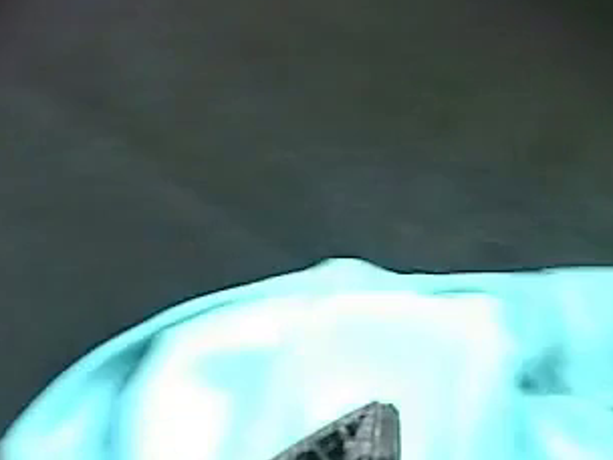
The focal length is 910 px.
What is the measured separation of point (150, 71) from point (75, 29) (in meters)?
0.036

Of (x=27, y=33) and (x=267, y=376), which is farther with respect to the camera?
(x=27, y=33)

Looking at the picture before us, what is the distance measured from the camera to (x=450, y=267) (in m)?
0.337

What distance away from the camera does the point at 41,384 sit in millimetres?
341

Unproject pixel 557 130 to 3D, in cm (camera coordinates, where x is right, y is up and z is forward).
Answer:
(9.7, 3.9, 34.9)

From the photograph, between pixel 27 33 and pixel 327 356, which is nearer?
pixel 327 356

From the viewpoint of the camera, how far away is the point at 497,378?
29.7 centimetres

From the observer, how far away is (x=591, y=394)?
1.023 ft

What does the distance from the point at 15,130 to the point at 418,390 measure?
193 mm

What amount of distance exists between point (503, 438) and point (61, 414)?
0.148m

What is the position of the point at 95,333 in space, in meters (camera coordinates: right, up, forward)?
(-0.077, -0.038, 0.348)

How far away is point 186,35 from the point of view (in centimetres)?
38.4

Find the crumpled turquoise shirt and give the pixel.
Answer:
(396, 392)

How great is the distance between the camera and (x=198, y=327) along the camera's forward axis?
316mm

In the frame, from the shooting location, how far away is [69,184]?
0.371m

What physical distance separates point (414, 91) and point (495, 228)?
6.5cm

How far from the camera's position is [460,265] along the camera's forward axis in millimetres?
337
